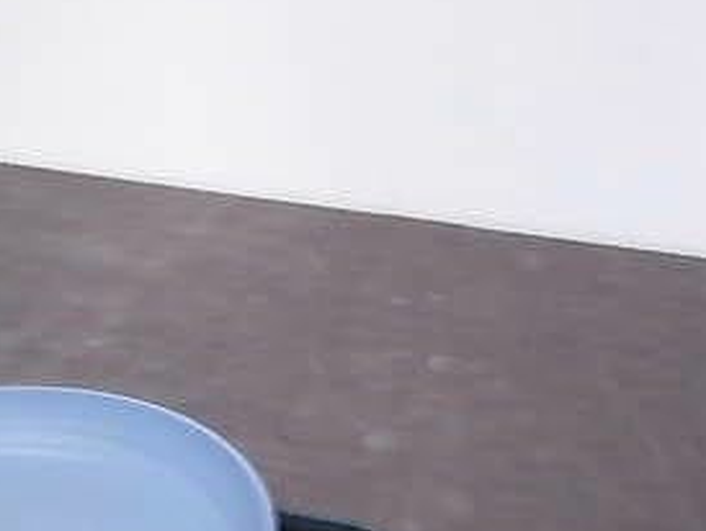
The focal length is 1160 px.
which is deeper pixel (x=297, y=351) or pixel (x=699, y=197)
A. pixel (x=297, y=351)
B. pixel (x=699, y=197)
B. pixel (x=699, y=197)
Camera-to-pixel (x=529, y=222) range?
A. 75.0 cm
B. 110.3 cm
A. 75.0 cm
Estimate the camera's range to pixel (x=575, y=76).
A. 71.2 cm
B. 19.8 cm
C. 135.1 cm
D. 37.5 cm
A. 71.2 cm
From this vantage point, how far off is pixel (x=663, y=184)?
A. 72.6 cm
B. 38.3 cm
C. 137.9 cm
A. 72.6 cm
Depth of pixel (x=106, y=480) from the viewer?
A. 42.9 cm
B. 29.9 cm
A. 42.9 cm
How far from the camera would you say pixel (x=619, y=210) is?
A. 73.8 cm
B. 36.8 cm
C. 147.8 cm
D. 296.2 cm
A. 73.8 cm
